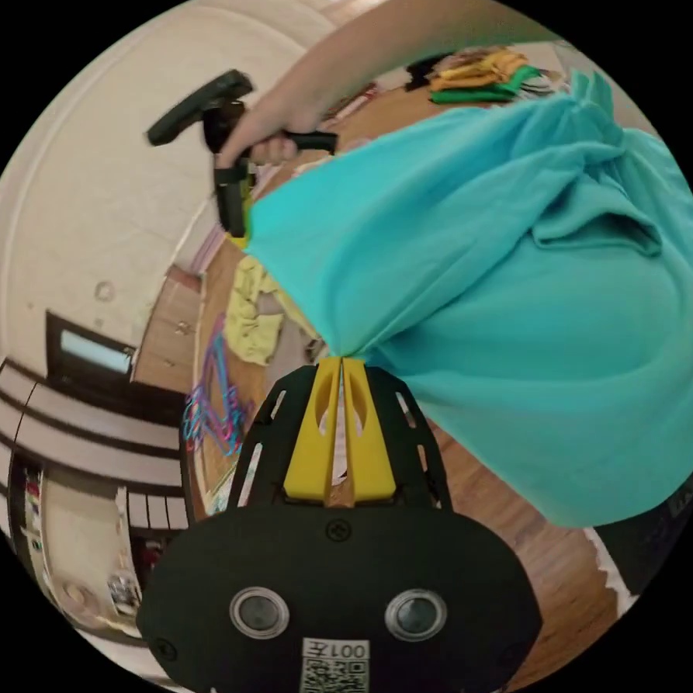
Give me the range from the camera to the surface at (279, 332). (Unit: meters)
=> The camera sees the surface at (279, 332) at a depth of 0.510 m.
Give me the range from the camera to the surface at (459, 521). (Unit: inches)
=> The range from the camera to the surface at (459, 521) is 1.7 in.
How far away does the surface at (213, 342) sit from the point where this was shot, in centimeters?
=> From the viewpoint of this photo, the surface at (213, 342) is 79.7 cm away.
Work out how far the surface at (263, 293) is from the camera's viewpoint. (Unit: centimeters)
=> The distance from the camera to the surface at (263, 293) is 65.5 cm.
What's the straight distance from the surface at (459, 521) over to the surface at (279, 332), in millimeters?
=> distance from the surface at (459, 521) to the surface at (279, 332) is roughly 512 mm
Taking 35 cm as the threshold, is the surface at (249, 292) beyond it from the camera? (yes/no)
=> Yes.
